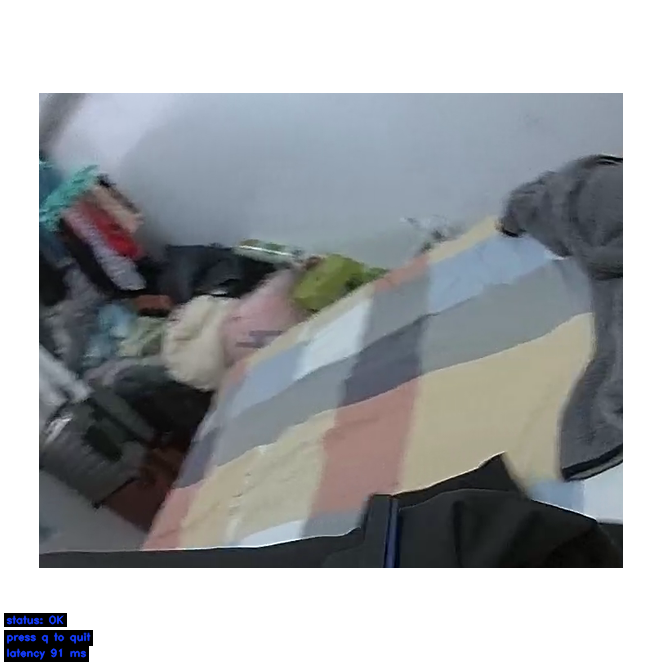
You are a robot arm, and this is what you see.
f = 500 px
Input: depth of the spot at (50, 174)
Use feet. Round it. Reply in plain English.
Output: The spot at (50, 174) lies at roughly 7 ft from the camera.
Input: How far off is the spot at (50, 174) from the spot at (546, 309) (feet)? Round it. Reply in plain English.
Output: The actual distance between the spot at (546, 309) and the spot at (50, 174) is close to 8 ft.
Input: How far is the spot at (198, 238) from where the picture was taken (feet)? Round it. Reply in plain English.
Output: In this image, the depth of the spot at (198, 238) is roughly 8 ft.
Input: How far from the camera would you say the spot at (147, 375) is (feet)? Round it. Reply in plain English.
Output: In this image, the depth of the spot at (147, 375) is roughly 7 ft.
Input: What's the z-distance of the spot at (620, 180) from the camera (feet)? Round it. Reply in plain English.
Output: The depth at the spot at (620, 180) is 2 ft.
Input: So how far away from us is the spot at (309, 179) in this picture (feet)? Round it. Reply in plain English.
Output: The photo places the spot at (309, 179) at a depth of 7 ft.
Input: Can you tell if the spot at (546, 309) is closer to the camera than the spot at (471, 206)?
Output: yep
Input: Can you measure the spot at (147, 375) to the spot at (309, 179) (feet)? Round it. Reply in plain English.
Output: A string stretched from the spot at (147, 375) to the spot at (309, 179) would measure 4 ft.
